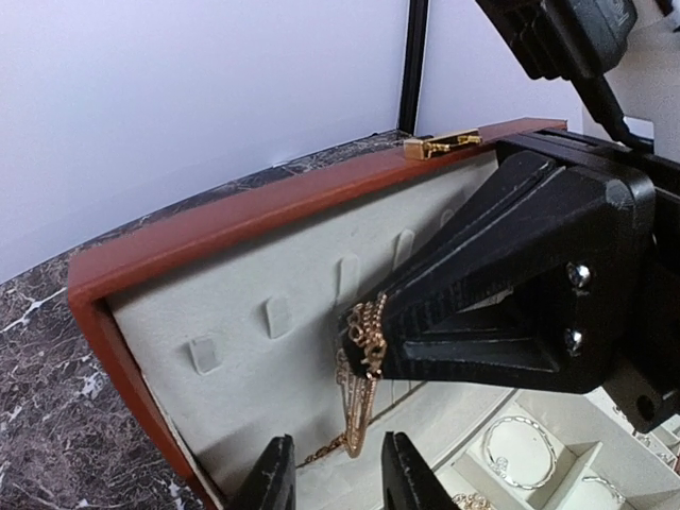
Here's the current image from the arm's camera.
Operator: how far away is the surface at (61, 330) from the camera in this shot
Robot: roughly 311 mm
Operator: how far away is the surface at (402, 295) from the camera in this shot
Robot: roughly 91 mm
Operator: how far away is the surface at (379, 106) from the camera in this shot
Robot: roughly 751 mm
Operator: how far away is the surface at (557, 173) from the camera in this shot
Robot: roughly 81 mm
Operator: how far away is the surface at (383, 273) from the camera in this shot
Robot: roughly 131 mm
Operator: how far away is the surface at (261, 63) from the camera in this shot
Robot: roughly 520 mm
